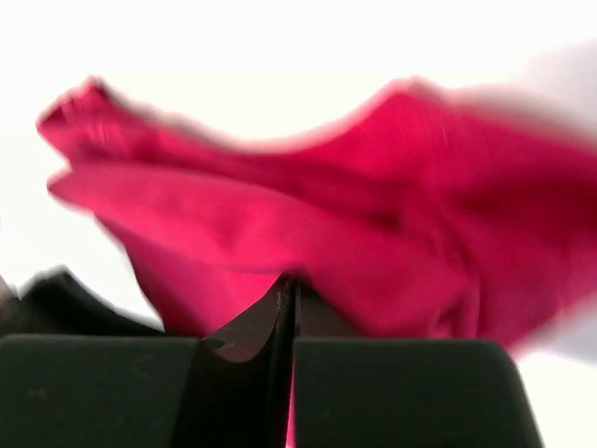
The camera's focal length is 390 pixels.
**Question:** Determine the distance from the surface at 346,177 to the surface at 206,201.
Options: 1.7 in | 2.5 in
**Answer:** 2.5 in

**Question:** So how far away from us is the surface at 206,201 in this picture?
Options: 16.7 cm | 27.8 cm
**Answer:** 16.7 cm

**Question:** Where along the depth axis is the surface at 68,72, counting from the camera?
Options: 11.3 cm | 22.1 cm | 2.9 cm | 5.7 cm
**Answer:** 22.1 cm

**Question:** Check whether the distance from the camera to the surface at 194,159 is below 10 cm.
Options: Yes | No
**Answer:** No

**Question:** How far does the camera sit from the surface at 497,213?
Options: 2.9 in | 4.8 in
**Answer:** 4.8 in

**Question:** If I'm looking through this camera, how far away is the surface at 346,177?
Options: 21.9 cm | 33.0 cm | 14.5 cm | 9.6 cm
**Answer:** 14.5 cm

